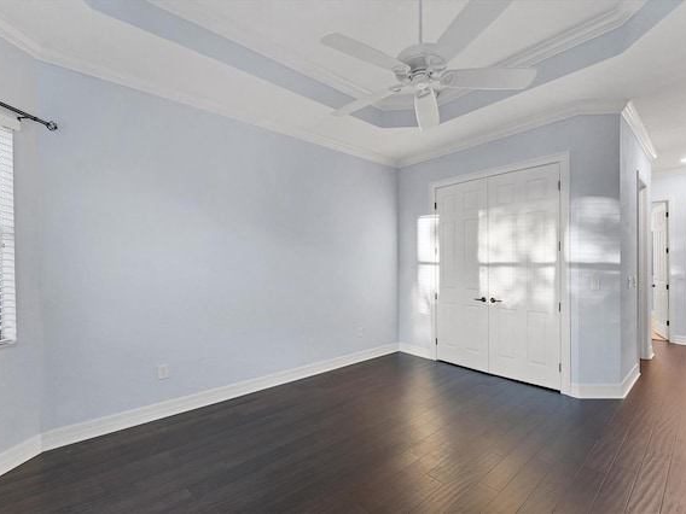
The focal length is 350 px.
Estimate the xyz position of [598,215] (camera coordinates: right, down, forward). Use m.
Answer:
(2.42, -0.39, 3.24)

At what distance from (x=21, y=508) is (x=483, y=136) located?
479cm

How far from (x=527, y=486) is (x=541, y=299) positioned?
2.02 m

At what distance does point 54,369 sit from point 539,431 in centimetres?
360

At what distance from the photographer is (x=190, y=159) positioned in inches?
124

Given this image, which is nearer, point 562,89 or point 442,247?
point 562,89

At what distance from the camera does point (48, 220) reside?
8.28 feet

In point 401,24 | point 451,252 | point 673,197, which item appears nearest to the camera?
point 401,24

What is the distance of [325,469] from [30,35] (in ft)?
11.2

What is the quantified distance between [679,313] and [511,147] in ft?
13.6

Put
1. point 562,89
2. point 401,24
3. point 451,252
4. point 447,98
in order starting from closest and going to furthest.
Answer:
point 401,24 < point 562,89 < point 447,98 < point 451,252

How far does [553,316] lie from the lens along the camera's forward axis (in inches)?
136

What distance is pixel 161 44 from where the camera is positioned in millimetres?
2445

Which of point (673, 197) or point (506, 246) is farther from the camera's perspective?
point (673, 197)

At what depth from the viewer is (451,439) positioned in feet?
8.43

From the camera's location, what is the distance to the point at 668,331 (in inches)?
211

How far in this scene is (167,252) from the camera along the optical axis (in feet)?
9.93

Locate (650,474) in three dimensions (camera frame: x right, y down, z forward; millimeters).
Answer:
(1899, 1346, 2107)

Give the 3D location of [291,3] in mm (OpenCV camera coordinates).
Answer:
(-339, -1694, 2341)

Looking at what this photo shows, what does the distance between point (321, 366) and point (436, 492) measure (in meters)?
2.30

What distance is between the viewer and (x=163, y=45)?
2456 mm

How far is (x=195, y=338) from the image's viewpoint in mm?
3180

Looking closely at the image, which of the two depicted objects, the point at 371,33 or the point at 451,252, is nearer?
the point at 371,33
